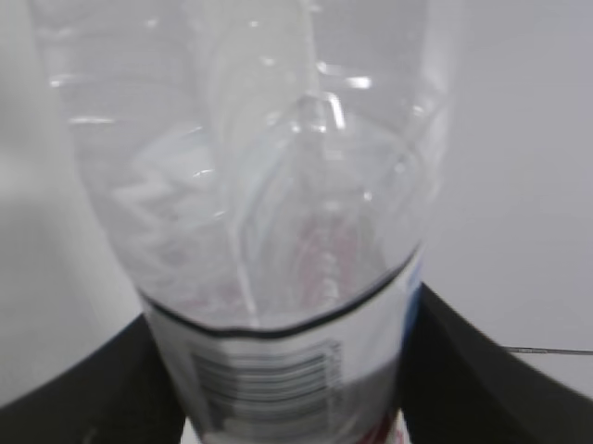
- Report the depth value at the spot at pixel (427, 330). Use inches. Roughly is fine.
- About 4 inches
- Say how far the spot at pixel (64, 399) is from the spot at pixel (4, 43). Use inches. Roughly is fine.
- About 8 inches
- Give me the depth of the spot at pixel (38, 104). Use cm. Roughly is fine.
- About 22 centimetres
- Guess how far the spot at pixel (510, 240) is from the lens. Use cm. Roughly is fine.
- About 26 centimetres
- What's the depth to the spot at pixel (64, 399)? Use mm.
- About 68 millimetres
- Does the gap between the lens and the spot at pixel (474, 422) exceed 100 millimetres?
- No
